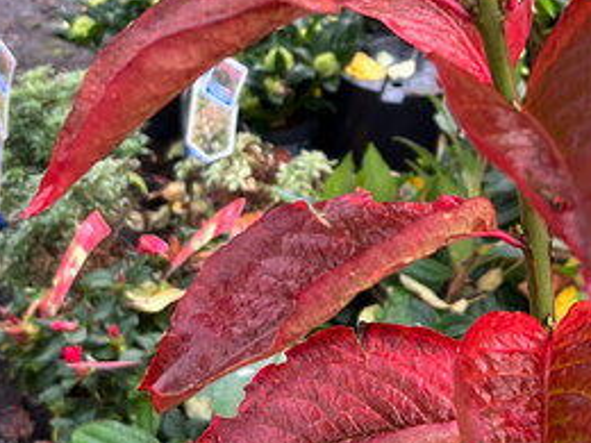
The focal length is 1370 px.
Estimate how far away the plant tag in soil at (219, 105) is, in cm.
235.4
